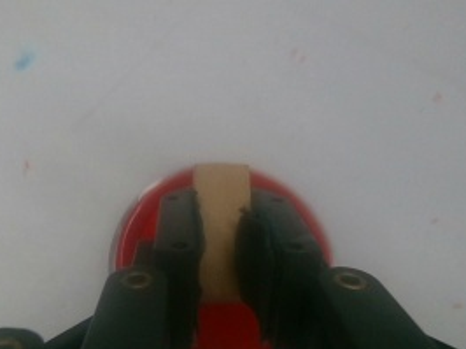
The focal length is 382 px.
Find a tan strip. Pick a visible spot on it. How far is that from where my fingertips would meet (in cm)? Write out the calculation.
Where the fingertips would meet: at (220, 232), depth ≈ 11.2 cm
Tan strip: at (223, 225), depth ≈ 9.7 cm
Ahead = object depth - fingertip depth = 9.7 - 11.2 = -1.5 cm
Right of the fingertips ≈ 0.0 cm
Down from the fingertips ≈ -0.3 cm
Straight-line distance = sqrt(ahead^2 + right^2 + down^2) = sqrt((-1.5)^2 + 0.0^2 + (-0.3)^2) = 1.5 cm
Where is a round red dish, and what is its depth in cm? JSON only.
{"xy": [227, 343], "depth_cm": 11.9}
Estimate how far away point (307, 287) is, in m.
0.08
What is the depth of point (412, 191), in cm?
16.6
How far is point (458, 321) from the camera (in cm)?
14.3
